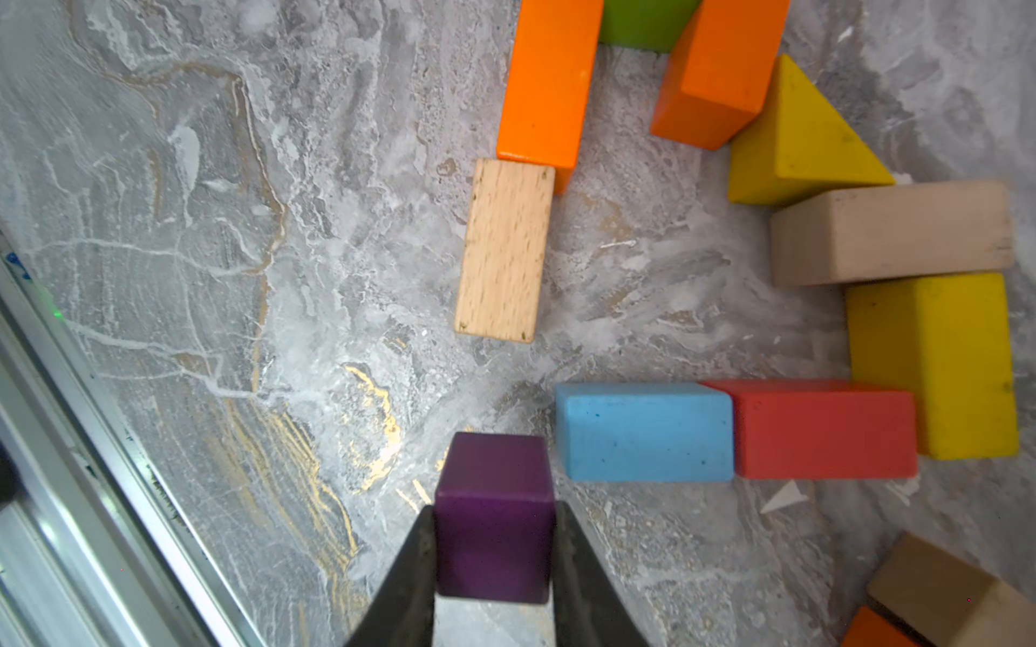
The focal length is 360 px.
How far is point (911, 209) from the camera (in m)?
0.12
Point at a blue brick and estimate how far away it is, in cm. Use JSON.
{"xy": [634, 432], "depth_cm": 12.6}
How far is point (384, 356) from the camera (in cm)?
15.8
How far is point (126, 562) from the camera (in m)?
0.17
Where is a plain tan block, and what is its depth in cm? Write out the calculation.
Pixel: (505, 243)
Edge pixels: (465, 245), (544, 255)
Size in pixels = √((544 − 465)² + (255 − 245)²) = 80 px
True size ≈ 2.8 cm
Distance from the camera = focal length × true size ÷ size in pixels = 360 × 2.8 ÷ 80 = 12.6 cm
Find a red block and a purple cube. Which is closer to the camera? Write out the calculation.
Red block: pixel (811, 427), depth ≈ 12.4 cm
Purple cube: pixel (494, 493), depth ≈ 8.2 cm
Comparison: 8.2 < 12.4
Answer: purple cube
